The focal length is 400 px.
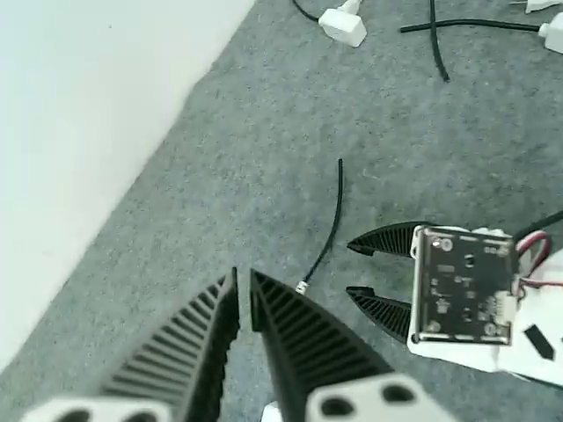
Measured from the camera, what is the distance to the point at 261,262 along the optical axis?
0.363 metres

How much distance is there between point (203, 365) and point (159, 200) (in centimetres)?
38.1

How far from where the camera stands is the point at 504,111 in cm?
32.9

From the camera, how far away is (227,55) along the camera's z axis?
1.576ft

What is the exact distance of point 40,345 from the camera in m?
0.441

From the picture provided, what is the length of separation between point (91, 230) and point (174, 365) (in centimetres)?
44.7

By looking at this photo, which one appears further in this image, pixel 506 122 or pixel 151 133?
pixel 151 133

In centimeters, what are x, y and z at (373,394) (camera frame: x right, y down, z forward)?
(1.7, 3.3, 7.3)

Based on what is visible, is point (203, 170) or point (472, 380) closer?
point (472, 380)

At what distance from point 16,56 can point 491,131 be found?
16.23 inches

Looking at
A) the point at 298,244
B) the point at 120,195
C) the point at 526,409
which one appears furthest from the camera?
the point at 120,195

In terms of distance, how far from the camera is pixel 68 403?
0.072 meters

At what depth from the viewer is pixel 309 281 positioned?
1.119ft

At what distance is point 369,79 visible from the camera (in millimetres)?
392

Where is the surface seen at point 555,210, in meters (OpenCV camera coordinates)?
(0.202, -0.001, 0.292)

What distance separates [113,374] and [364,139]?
1.062ft

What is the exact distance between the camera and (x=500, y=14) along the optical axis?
1.175 feet

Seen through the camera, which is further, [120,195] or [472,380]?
[120,195]

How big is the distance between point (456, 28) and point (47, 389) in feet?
1.778

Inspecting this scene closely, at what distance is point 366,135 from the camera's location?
37.0 centimetres

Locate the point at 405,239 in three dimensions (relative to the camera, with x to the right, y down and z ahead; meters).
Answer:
(0.081, 0.017, 0.255)

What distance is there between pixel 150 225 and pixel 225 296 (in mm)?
348

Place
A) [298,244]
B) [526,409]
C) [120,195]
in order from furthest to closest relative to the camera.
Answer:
[120,195]
[298,244]
[526,409]
